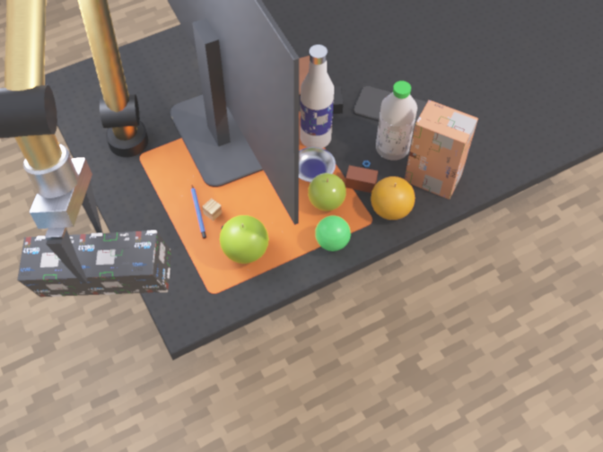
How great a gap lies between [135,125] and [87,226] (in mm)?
977

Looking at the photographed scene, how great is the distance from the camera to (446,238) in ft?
7.728

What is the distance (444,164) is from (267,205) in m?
0.326

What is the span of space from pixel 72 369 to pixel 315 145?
102.1 cm

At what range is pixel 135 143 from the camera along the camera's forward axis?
1510mm

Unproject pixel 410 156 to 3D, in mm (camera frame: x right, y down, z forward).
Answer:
(195, -124, 1440)

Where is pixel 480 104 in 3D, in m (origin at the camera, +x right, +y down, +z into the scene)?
(0.357, -0.243, 1.609)

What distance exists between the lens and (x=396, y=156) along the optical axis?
1.525 m

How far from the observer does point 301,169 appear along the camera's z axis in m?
1.513

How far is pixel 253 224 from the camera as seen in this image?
4.473ft

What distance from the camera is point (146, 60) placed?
5.478 feet

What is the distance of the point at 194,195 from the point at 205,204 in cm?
4.1

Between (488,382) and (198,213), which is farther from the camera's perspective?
(488,382)

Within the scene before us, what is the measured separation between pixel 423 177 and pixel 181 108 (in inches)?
19.47

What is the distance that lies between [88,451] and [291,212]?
3.460ft

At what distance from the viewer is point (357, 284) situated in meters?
2.271

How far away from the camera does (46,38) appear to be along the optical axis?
9.135 feet

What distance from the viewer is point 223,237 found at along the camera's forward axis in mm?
1363

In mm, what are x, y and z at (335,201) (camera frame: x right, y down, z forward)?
(60, -44, 1426)
